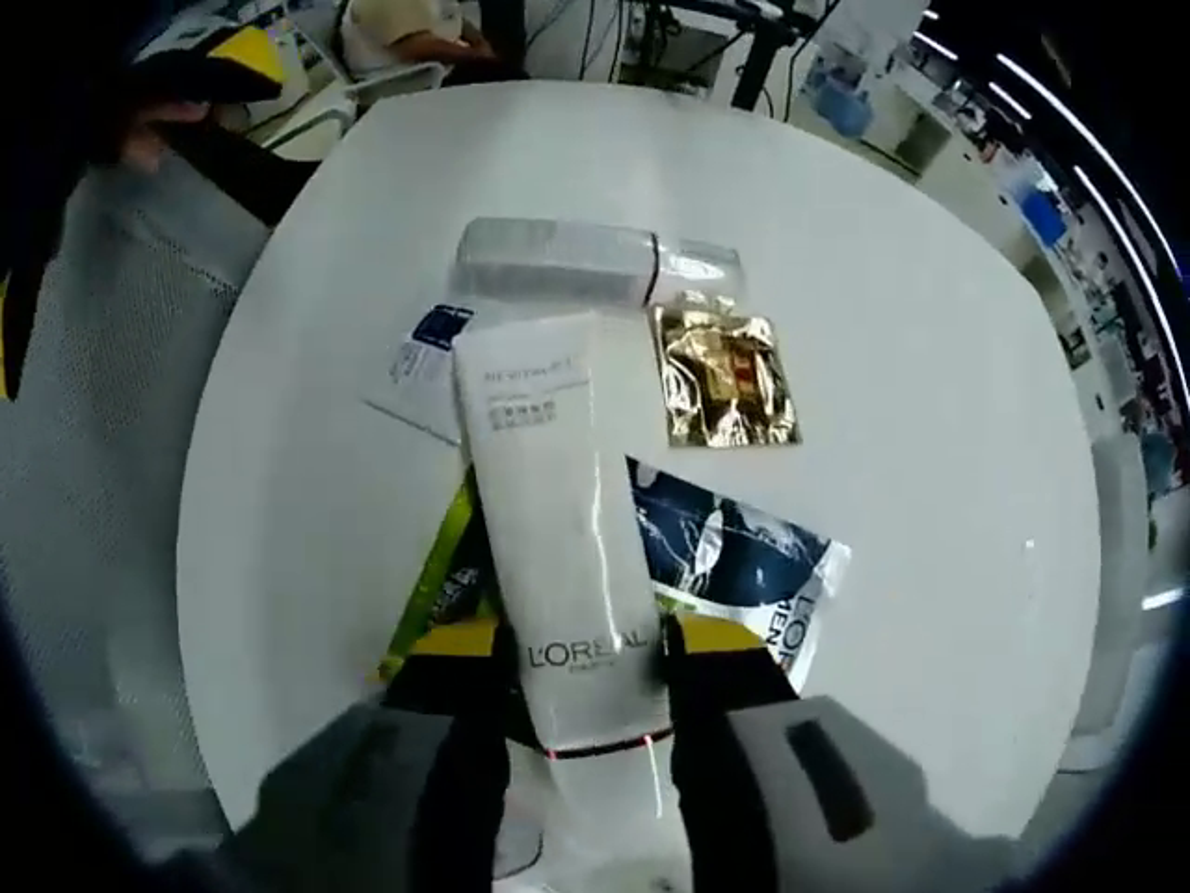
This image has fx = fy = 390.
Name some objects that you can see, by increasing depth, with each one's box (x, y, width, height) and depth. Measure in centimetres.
1. green packet: [377, 471, 123, 212]; 12.6 cm
2. white blue packet: [379, 458, 473, 232]; 13.7 cm
3. gold foil packet: [651, 303, 149, 145]; 16.1 cm

